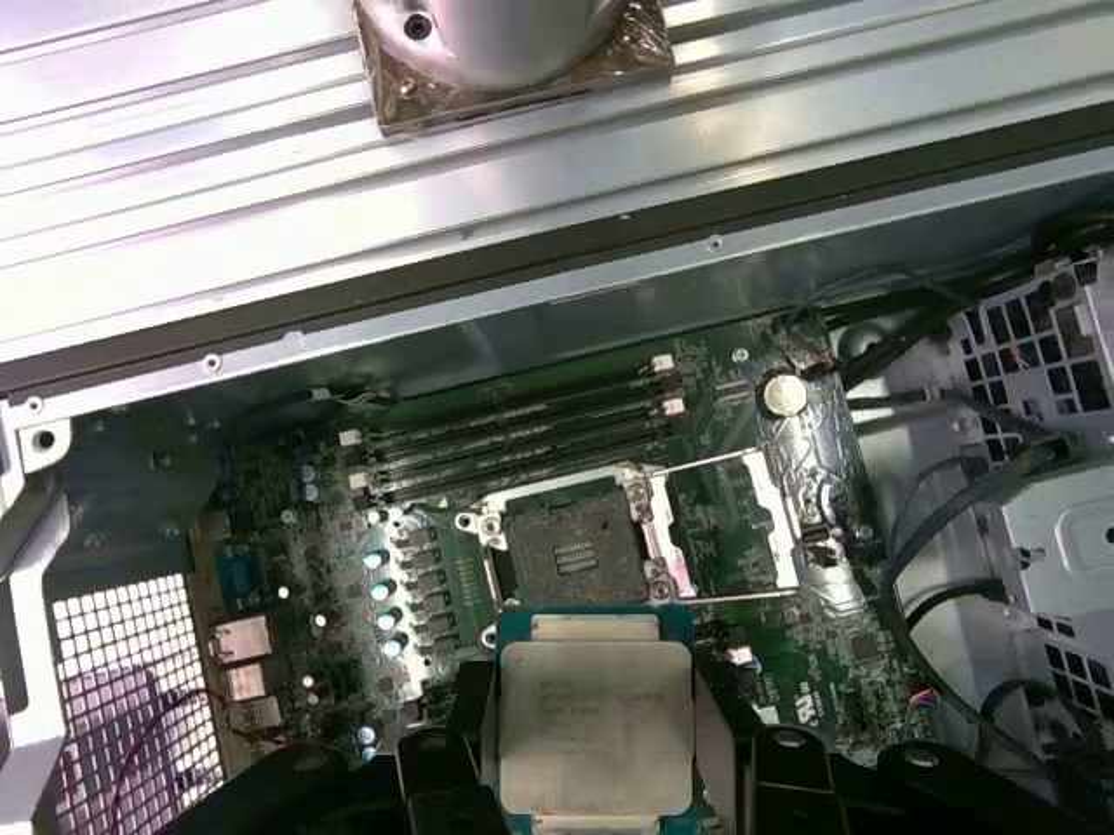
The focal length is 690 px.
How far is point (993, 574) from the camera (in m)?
0.332
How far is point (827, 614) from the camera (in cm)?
32.1
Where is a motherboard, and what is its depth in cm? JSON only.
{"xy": [683, 470], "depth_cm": 32.7}
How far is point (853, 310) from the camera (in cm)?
34.5
